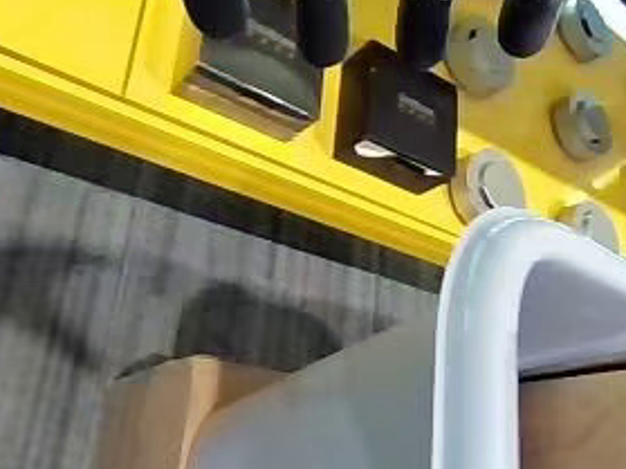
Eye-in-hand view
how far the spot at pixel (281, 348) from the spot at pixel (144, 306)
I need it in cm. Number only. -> 15.6
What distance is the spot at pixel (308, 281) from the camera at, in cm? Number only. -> 81.6
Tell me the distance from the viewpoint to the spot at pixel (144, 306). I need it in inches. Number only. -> 27.7
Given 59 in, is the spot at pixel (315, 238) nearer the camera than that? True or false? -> True
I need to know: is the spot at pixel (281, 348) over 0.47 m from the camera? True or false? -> True
